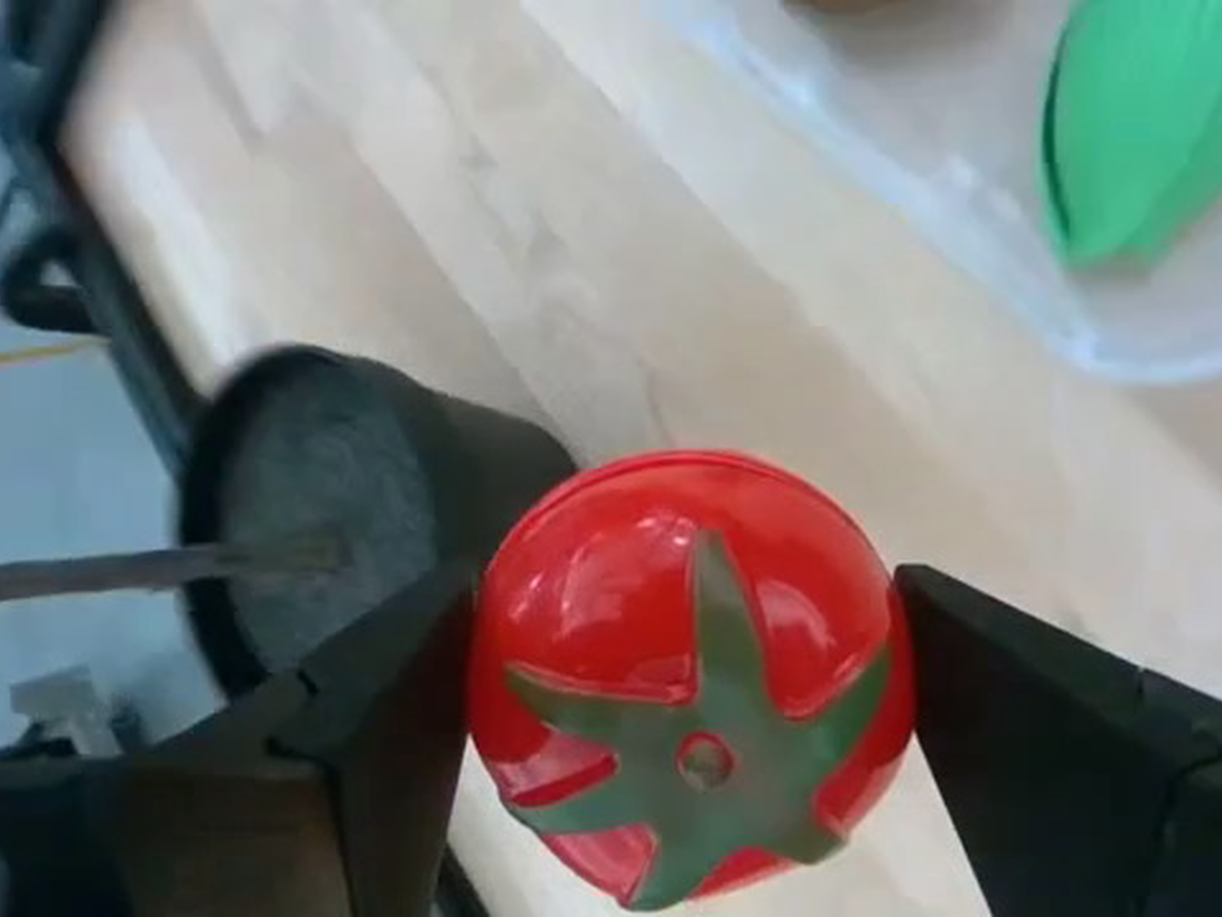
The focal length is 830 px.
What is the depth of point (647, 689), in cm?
8.2
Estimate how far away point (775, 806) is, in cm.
8.4
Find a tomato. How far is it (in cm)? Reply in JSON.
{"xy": [691, 686], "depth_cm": 8.2}
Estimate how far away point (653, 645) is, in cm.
8.3
